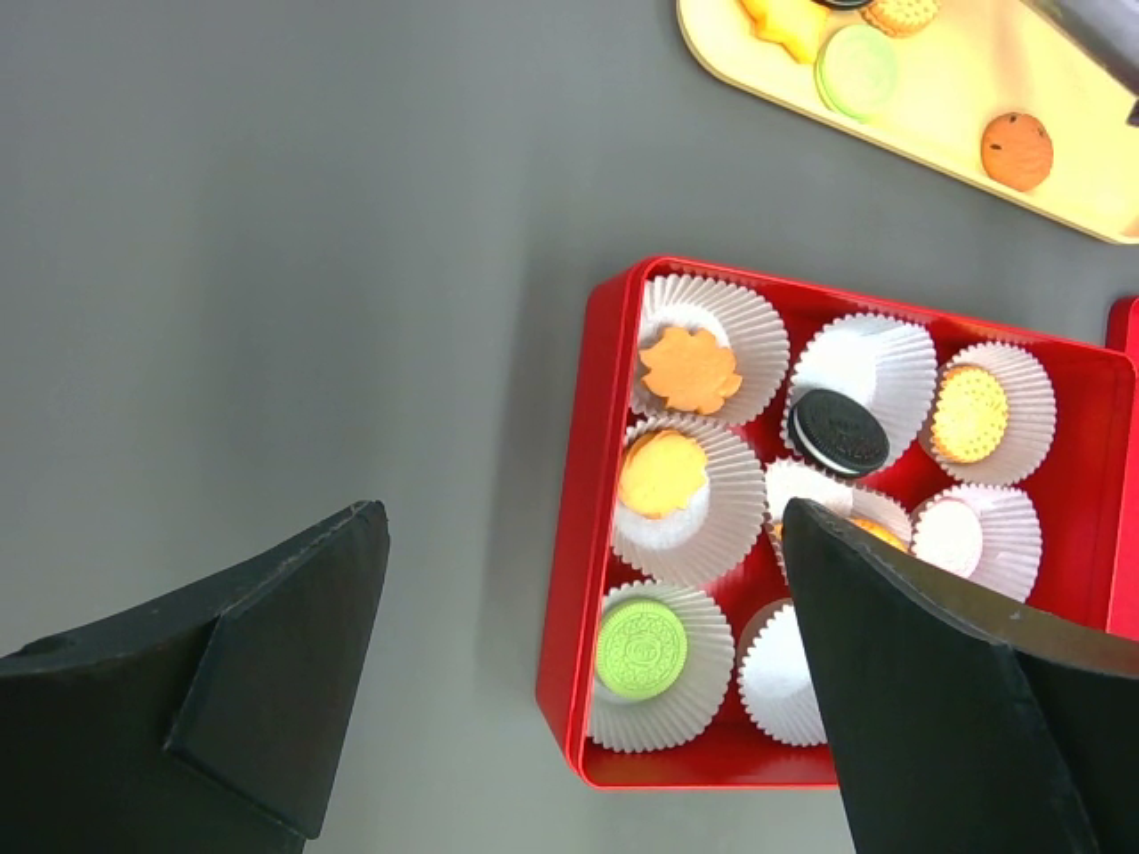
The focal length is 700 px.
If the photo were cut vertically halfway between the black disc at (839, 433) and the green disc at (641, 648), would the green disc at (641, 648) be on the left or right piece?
left
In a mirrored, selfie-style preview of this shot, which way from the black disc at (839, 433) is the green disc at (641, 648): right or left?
right
